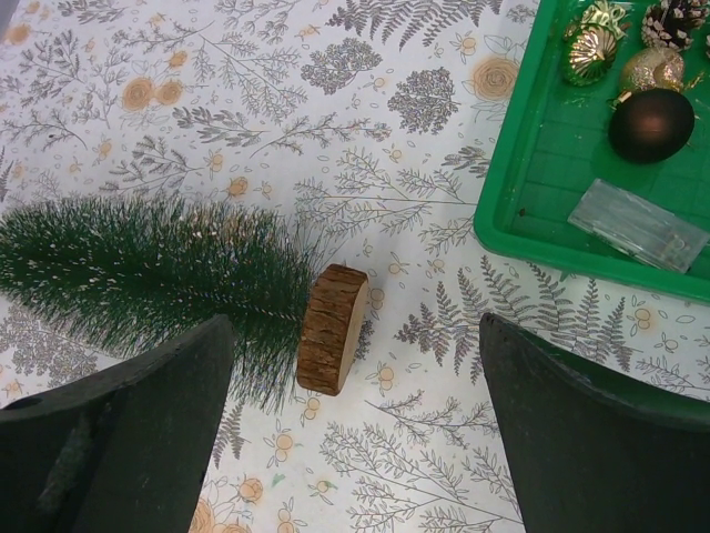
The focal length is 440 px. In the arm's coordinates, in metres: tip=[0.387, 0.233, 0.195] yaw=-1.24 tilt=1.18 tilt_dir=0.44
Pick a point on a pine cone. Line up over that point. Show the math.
Pine cone: at (671, 19)
Going straight down, the gripper lands at: (426, 366)
Gap right in the picture ≈ 0.189 m
Gap up in the picture ≈ 0.229 m
Picture right, in the arm's axes = (cos(yaw), sin(yaw)) = (cos(-1.24), sin(-1.24)) = (0.325, -0.946)
Picture up, in the arm's axes = (-sin(yaw), cos(yaw)) = (0.946, 0.325)
Move = gap right * picture right + gap up * picture up = 0.189 * (0.325, -0.946) + 0.229 * (0.946, 0.325) = (0.278, -0.104) m
New position = tip + move = (0.387, 0.233) + (0.278, -0.104) = (0.665, 0.129) m
Length of the move = sqrt(0.278^2 + (-0.104)^2) = 0.297 m
Lined up before moving (within 0.02 m)? 0.297 >= 0.02, so no
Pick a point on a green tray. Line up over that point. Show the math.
Green tray: at (553, 149)
Going straight down, the gripper lands at: (426, 366)
Gap right in the picture ≈ 0.105 m
Gap up in the picture ≈ 0.156 m
Picture right, in the arm's axes = (cos(yaw), sin(yaw)) = (cos(-1.24), sin(-1.24)) = (0.325, -0.946)
Picture up, in the arm's axes = (-sin(yaw), cos(yaw)) = (0.946, 0.325)
Move = gap right * picture right + gap up * picture up = 0.105 * (0.325, -0.946) + 0.156 * (0.946, 0.325) = (0.182, -0.049) m
New position = tip + move = (0.387, 0.233) + (0.182, -0.049) = (0.569, 0.184) m
Length of the move = sqrt(0.182^2 + (-0.049)^2) = 0.188 m
Lined up before moving (within 0.02 m)? 0.188 >= 0.02, so no
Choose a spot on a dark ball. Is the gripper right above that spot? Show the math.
Dark ball: at (651, 124)
Going straight down, the gripper lands at: (426, 366)
Gap right in the picture ≈ 0.158 m
Gap up in the picture ≈ 0.142 m
Picture right, in the arm's axes = (cos(yaw), sin(yaw)) = (cos(-1.24), sin(-1.24)) = (0.325, -0.946)
Picture up, in the arm's axes = (-sin(yaw), cos(yaw)) = (0.946, 0.325)
Move = gap right * picture right + gap up * picture up = 0.158 * (0.325, -0.946) + 0.142 * (0.946, 0.325) = (0.186, -0.103) m
New position = tip + move = (0.387, 0.233) + (0.186, -0.103) = (0.573, 0.130) m
Length of the move = sqrt(0.186^2 + (-0.103)^2) = 0.213 m
Lined up (within 0.02 m)? 0.213 >= 0.02, so no
